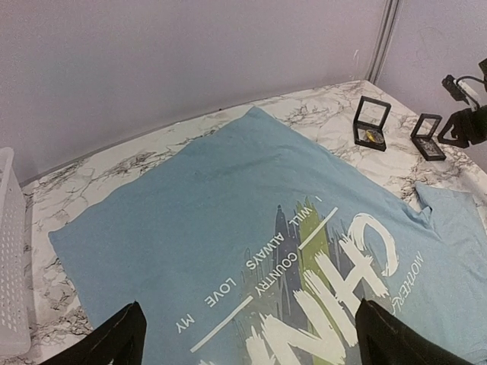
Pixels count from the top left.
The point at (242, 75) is 63 mm above the table.
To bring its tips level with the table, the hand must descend 200 mm.
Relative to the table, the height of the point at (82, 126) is 51 mm.
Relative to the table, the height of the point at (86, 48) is 197 mm.
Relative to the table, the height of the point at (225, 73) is 75 mm.
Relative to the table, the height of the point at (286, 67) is 63 mm.
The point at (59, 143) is 35 mm above the table.
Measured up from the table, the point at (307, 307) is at 0 mm.
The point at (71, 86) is 138 mm above the table.
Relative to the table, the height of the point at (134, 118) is 27 mm.
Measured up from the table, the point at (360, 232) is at 0 mm.
